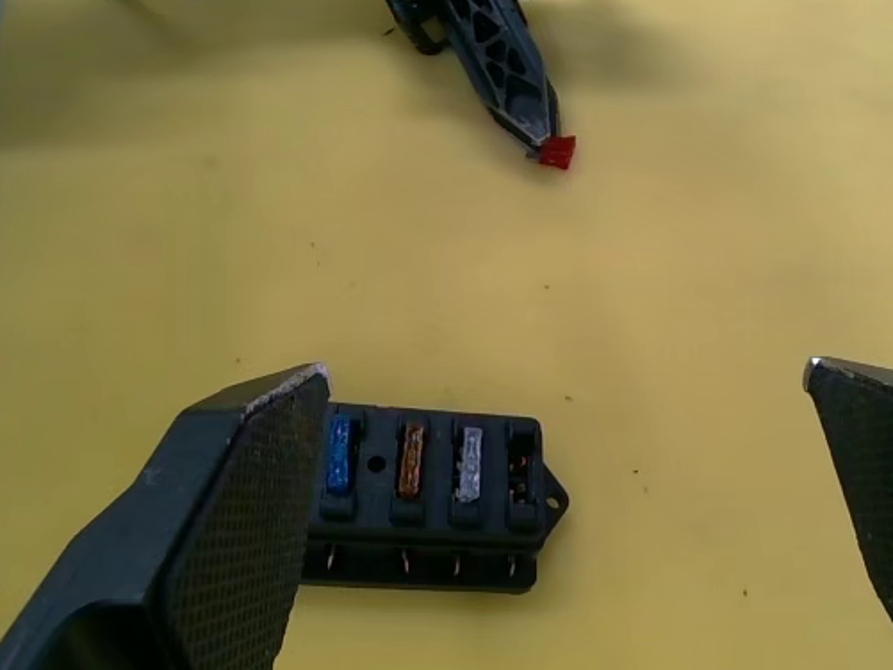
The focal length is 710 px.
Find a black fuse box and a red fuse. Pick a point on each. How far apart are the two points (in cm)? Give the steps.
Black fuse box: pixel (403, 515), depth ≈ 17.4 cm
Red fuse: pixel (414, 433), depth ≈ 18.3 cm
Gap in the image plane ≈ 1.9 cm
Depth gap = 18.3 − 17.4 = 0.9 cm
Distance = √(gap in the image plane² + depth gap²) = √(1.9² + 0.9²) = 2.1 cm
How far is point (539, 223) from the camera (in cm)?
25.7
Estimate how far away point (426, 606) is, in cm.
18.9
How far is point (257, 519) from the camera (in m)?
0.07
